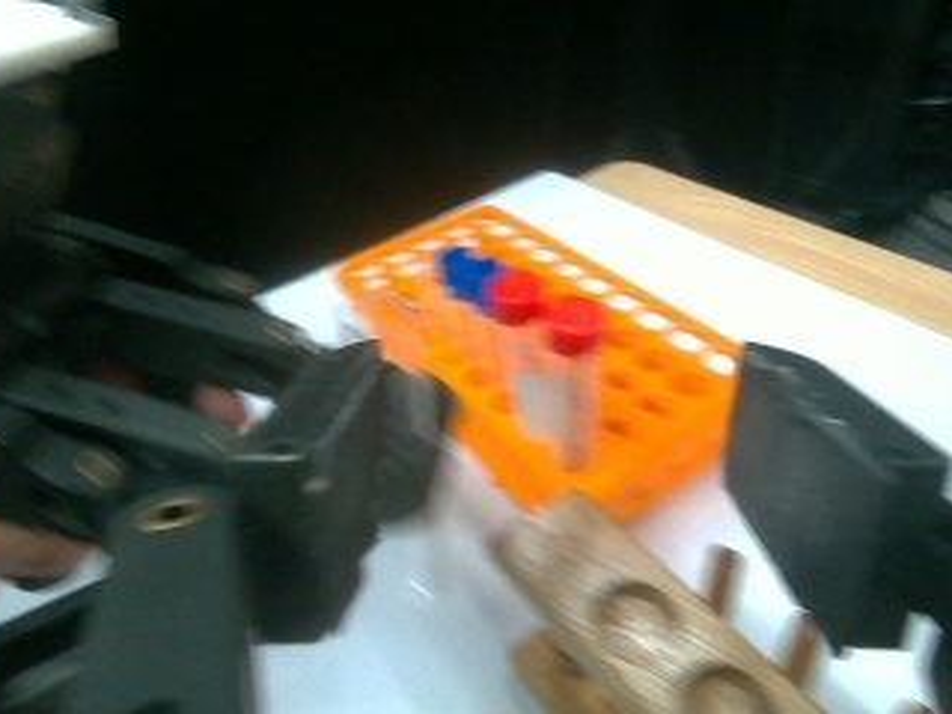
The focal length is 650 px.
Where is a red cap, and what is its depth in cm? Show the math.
Location: (575, 319)
Opposite edges: (574, 298), (574, 355)
Apparent span = 355 - 298 = 57 px
Actual span ≈ 1.9 cm
Depth = focal length * actual span / apparent span = 650 * 1.9 / 57 = 21.7 cm
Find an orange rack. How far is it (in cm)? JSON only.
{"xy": [667, 361], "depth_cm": 30.4}
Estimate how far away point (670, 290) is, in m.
0.427
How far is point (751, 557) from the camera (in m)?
0.273
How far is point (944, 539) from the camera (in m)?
0.067
